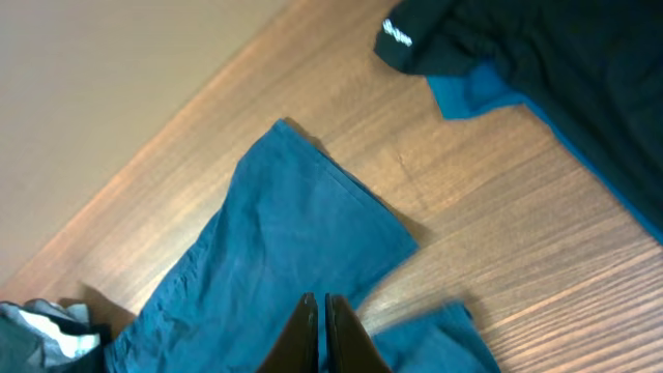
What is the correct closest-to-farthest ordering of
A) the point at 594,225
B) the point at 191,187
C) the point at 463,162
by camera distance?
the point at 594,225 → the point at 463,162 → the point at 191,187

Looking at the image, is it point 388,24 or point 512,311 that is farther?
point 388,24

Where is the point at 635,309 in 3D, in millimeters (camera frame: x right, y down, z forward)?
(258, 104, 279)

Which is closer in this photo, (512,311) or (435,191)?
(512,311)

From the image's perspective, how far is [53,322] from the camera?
52.2 cm

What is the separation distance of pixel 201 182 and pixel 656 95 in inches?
21.28

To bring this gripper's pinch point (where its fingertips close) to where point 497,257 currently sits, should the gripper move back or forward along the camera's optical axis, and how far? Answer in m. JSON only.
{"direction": "forward", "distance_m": 0.236}

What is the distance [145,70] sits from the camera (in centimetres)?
48.8

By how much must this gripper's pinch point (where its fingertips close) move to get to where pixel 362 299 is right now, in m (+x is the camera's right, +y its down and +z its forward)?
(0.039, 0.096, 0.288)

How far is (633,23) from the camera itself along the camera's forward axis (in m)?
0.294

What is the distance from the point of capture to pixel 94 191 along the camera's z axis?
0.639m

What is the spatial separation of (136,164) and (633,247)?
2.288 ft

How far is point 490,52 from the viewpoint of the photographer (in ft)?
1.133

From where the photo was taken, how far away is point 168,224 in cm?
54.5

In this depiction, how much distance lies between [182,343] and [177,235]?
15.9 centimetres

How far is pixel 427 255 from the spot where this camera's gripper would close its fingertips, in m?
0.289

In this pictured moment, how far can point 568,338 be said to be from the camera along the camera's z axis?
0.970ft

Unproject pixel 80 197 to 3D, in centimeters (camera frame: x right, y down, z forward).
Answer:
(-47.5, 2.3, 63.8)

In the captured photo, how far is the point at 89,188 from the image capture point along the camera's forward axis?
629 millimetres

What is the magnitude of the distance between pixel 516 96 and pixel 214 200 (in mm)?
416

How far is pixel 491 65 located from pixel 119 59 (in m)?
0.471

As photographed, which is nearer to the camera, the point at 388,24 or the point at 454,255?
the point at 454,255

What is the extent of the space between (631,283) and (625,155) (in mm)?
109

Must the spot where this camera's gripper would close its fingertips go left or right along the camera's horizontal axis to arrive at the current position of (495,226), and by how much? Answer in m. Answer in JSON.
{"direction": "right", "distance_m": 0.168}

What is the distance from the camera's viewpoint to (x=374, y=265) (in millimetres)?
383

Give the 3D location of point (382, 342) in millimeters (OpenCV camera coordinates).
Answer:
(59, 170, 363)

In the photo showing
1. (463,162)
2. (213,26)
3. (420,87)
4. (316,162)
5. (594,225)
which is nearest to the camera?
(594,225)
